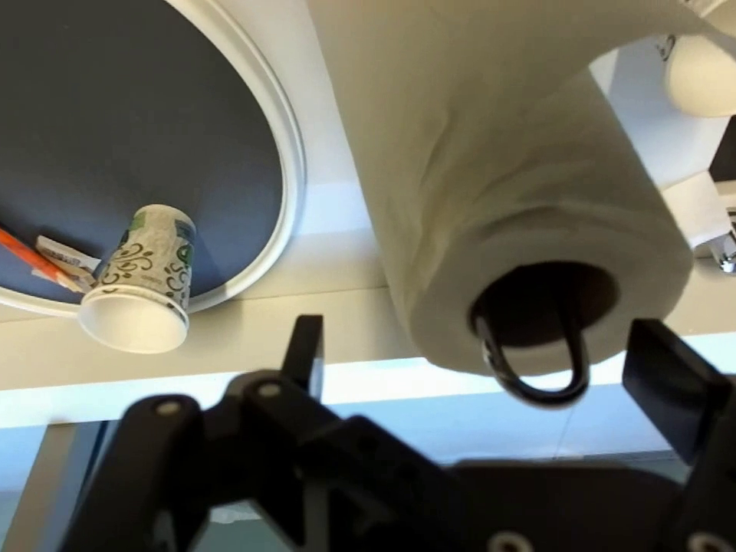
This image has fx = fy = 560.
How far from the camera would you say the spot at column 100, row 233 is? The range from the camera to the spot at column 100, row 233 is 57.1 centimetres.
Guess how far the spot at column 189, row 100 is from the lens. Seen from the camera, the spot at column 189, row 100 lies at a depth of 45.5 centimetres.
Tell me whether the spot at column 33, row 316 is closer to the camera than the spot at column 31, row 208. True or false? false
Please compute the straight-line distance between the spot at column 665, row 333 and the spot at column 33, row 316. Between the spot at column 665, row 333 and the spot at column 33, row 316, the distance is 75.9 centimetres.
